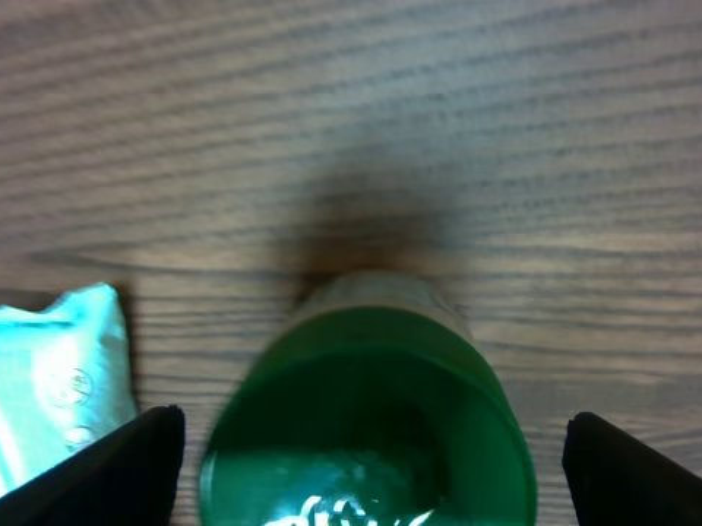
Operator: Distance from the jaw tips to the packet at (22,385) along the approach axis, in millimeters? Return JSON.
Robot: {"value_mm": 48}
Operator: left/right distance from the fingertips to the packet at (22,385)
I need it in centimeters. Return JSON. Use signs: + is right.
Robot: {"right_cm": -11.4}
